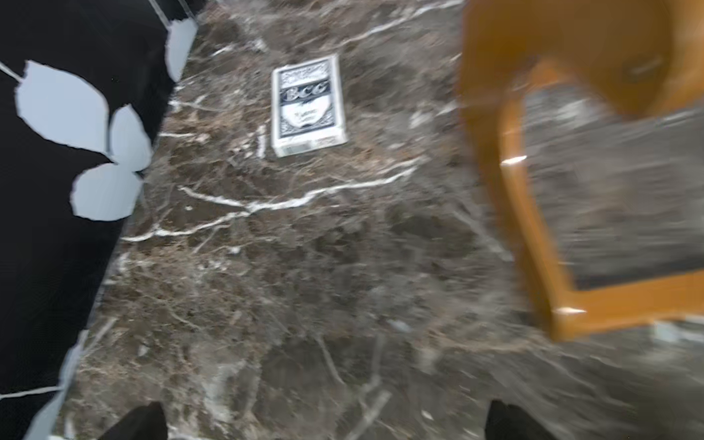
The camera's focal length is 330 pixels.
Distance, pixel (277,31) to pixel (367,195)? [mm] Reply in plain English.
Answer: The real-world distance between pixel (277,31) and pixel (367,195) is approximately 242 mm.
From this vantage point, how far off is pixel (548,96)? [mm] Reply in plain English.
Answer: The distance from the camera to pixel (548,96) comes out to 281 mm.
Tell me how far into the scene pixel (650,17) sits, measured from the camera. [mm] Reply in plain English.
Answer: Judging by eye, pixel (650,17) is 97 mm from the camera.
